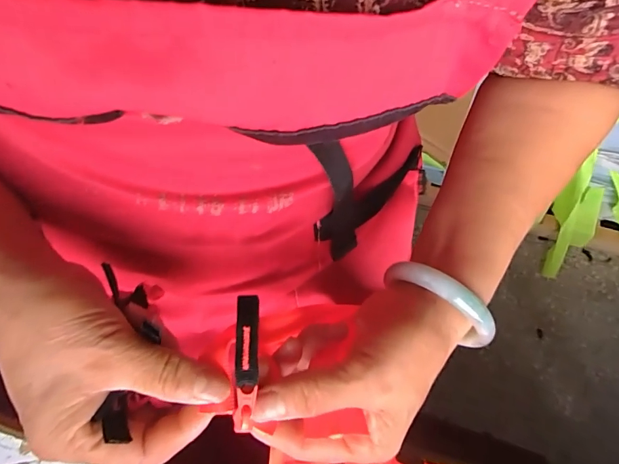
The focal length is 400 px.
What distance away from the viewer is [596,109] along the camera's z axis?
26.5 cm

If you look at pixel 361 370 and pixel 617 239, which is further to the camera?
pixel 617 239

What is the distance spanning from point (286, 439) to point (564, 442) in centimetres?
103.3

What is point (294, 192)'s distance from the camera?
0.843 feet

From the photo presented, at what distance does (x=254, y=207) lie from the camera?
9.81 inches

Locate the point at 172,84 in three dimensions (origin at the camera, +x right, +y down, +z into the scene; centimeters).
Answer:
(-4.9, -5.2, 13.9)

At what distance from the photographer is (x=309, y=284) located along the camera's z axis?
0.324 m

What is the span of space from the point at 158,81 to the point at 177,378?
0.134 m

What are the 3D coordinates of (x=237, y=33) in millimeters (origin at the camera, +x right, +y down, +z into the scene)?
(-24, -67, 133)

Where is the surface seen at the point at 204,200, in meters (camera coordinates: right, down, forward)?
(-0.065, -0.019, 0.241)

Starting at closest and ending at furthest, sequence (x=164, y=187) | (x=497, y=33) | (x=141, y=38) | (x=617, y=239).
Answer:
(x=141, y=38) → (x=497, y=33) → (x=164, y=187) → (x=617, y=239)

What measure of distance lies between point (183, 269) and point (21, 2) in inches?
7.46

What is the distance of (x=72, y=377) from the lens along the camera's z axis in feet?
0.580

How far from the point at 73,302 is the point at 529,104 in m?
0.292

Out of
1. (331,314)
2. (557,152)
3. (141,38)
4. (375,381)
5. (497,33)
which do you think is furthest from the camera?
(331,314)

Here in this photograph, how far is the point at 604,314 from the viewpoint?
1074 mm

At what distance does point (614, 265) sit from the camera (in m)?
1.089

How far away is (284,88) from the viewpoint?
15.4 centimetres

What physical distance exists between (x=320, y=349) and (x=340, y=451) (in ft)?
0.179

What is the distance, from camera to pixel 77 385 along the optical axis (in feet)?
0.583

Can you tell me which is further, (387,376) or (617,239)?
(617,239)

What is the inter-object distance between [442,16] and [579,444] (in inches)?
44.69
